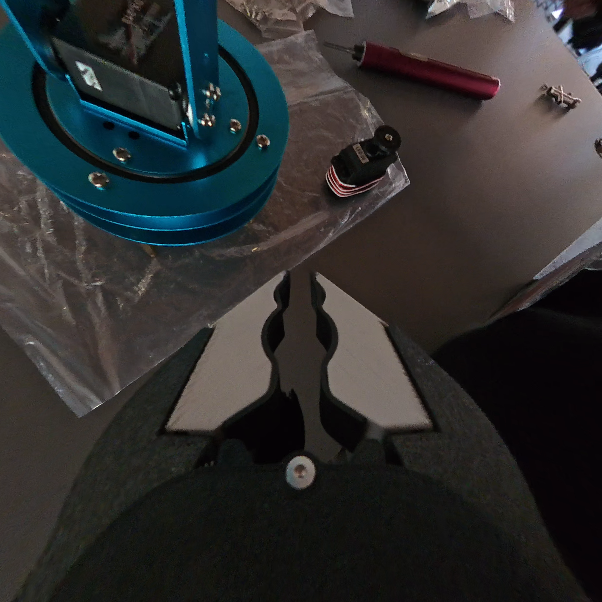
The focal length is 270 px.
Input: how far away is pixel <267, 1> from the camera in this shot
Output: Approximately 0.24 m.
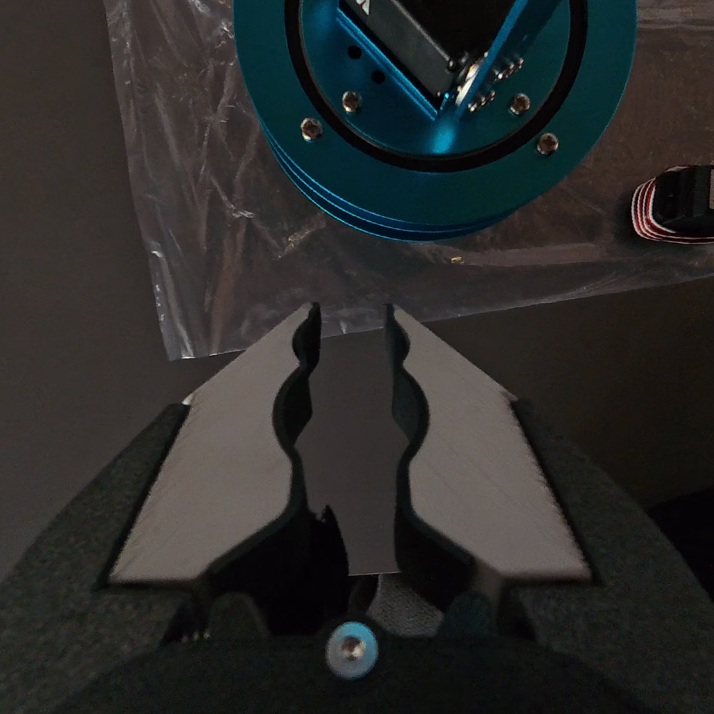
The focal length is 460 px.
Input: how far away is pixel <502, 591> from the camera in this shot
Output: Approximately 0.06 m.
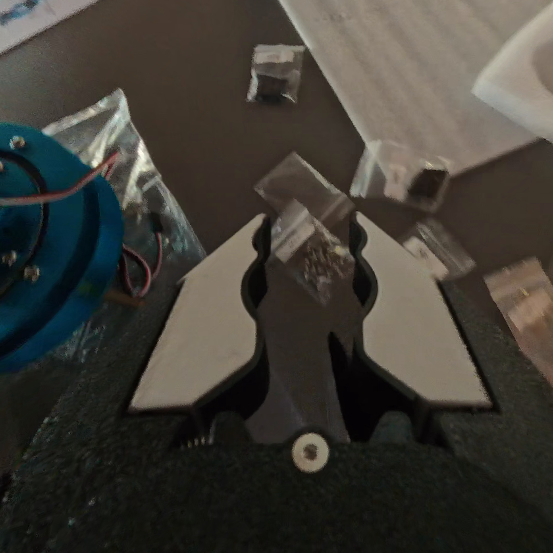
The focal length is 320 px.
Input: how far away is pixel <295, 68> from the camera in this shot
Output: Approximately 0.24 m.
